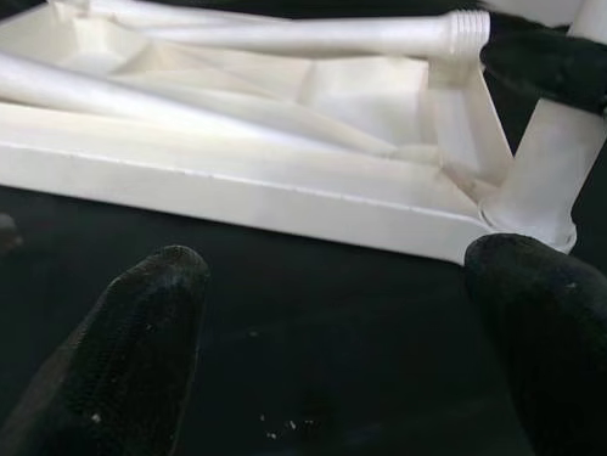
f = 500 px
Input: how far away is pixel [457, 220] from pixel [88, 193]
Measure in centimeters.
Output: 23.6 cm
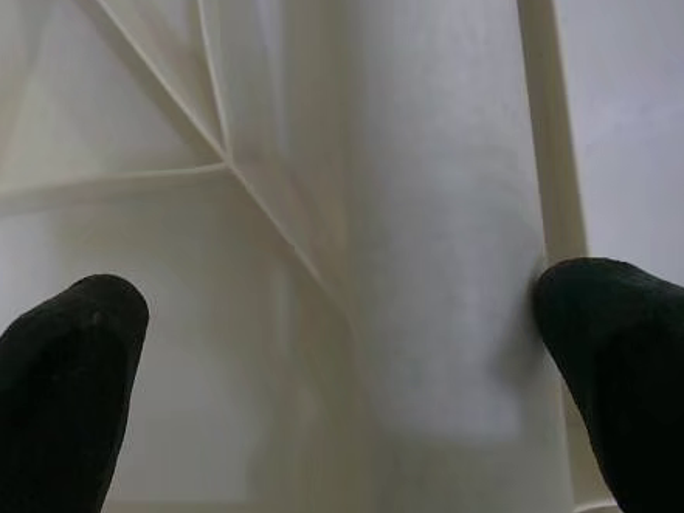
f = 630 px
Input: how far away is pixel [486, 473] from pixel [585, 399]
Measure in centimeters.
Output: 1.9 cm
